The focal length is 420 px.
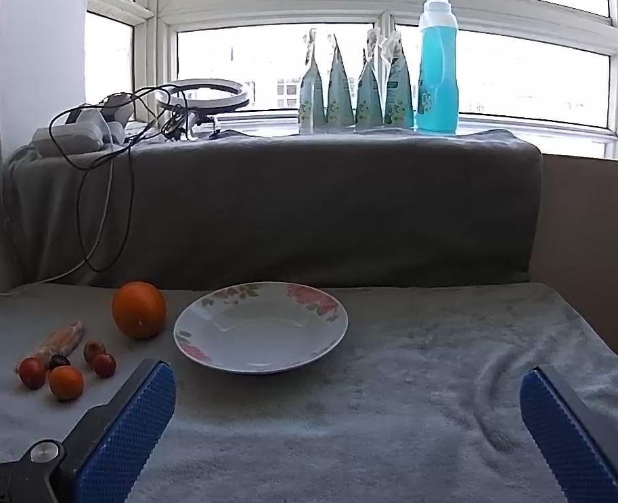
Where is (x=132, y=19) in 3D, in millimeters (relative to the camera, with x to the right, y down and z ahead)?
(-532, -668, 1011)

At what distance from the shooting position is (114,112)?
0.598 meters

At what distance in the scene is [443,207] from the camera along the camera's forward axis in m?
0.526

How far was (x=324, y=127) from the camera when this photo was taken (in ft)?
2.907

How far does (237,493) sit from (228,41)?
1264 mm

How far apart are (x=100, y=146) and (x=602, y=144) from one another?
144.3 centimetres

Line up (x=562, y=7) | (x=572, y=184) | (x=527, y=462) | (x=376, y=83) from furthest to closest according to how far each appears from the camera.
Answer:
(x=562, y=7) → (x=376, y=83) → (x=572, y=184) → (x=527, y=462)

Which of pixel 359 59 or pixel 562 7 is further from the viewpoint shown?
pixel 562 7

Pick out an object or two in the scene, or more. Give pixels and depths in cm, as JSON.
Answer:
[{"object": "grey-draped ledge", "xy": [275, 204], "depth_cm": 53.8}, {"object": "grey towel-covered table", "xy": [376, 428], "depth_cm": 30.6}, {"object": "flowered white plate", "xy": [262, 326], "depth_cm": 46.0}, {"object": "blue bottle", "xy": [438, 72], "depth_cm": 74.8}]

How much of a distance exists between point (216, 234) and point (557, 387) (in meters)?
0.507

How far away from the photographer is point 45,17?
22.67 inches

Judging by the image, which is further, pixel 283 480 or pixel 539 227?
pixel 539 227

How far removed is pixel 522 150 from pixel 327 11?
34.17 inches

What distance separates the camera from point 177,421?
32.0 centimetres

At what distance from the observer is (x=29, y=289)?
552 mm

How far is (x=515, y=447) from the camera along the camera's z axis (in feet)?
0.860

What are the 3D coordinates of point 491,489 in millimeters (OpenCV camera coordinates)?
(120, 163, 231)

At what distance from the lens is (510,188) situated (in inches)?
19.95
